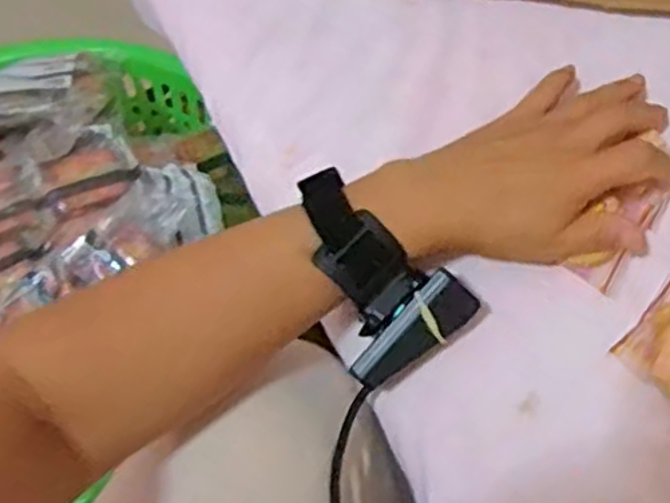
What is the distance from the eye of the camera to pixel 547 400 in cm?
39.8

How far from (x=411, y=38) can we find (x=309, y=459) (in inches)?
10.23

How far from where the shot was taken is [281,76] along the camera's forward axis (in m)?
0.494

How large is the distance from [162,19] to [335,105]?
5.91 inches

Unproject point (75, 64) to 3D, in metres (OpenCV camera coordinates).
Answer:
(-0.181, -0.137, 0.589)

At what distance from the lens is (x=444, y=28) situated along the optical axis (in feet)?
1.613

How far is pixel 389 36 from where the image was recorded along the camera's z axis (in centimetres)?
49.6

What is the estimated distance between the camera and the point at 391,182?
391 mm

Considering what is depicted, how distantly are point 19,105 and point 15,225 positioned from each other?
86mm

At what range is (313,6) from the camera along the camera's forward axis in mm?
512

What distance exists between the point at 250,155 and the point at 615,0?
261 millimetres

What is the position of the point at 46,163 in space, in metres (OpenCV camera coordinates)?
(-0.182, -0.061, 0.549)

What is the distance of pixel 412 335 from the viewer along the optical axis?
1.315 ft

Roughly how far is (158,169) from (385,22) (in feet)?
0.639

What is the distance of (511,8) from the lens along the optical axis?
19.17 inches

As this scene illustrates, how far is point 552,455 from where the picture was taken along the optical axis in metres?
0.392

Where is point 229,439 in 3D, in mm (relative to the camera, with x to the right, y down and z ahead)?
(-48, 91, 423)
